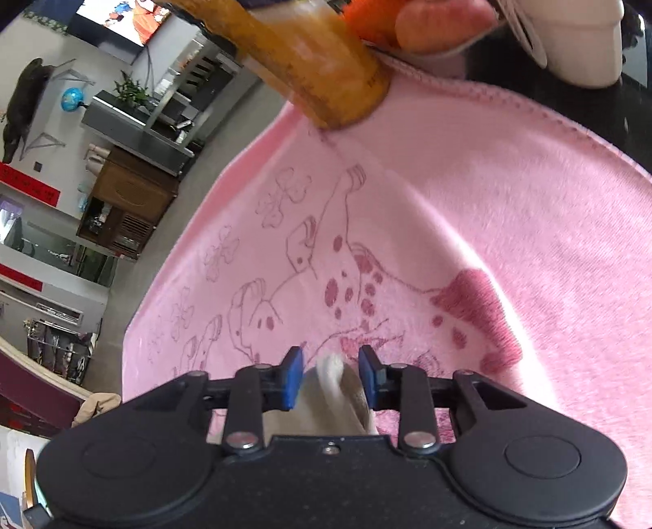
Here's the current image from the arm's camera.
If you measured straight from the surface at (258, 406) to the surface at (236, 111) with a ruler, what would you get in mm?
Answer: 2091 mm
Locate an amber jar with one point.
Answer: (326, 68)
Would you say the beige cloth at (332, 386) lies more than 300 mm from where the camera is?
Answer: nope
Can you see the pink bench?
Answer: nope
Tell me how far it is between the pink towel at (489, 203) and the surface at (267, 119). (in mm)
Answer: 1471 mm
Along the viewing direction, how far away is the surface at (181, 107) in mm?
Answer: 1618 mm
